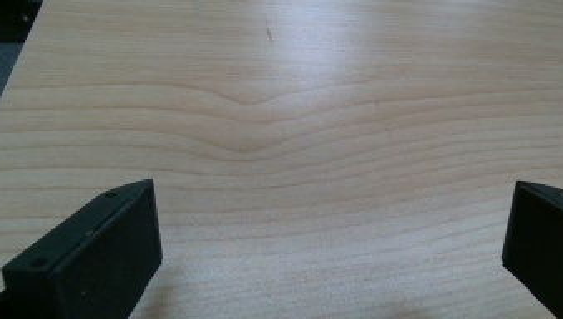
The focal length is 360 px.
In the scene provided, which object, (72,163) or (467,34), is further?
(467,34)

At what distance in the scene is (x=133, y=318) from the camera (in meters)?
0.100

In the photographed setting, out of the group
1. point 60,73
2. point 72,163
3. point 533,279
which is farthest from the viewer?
point 60,73

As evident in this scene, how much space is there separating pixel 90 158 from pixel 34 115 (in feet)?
0.101

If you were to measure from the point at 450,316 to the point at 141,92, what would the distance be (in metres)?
0.140

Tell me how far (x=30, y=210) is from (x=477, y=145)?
0.557 feet

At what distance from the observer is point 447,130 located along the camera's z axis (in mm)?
156

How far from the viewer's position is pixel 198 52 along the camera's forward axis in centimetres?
16.9

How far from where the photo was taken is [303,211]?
12.5 cm

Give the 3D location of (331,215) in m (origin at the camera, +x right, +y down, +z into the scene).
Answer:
(0.018, 0.019, 0.125)

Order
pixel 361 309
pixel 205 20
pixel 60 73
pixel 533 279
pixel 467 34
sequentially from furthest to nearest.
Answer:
pixel 467 34 > pixel 205 20 > pixel 60 73 > pixel 361 309 > pixel 533 279

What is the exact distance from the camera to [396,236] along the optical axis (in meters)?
0.122

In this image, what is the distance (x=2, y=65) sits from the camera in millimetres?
1114

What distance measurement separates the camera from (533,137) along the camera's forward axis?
6.29 inches

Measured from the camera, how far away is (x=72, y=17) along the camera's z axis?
175 millimetres

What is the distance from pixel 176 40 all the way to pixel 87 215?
121mm

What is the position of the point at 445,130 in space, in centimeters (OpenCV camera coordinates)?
(7.3, -1.3, 15.6)

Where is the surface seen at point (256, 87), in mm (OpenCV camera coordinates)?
(-11, -31, 159)

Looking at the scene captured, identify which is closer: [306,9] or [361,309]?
[361,309]

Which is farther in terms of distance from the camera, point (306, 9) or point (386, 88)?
point (306, 9)

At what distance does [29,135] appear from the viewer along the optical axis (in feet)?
0.435

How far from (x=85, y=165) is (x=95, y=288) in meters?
0.074

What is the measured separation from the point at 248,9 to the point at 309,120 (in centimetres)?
8.3
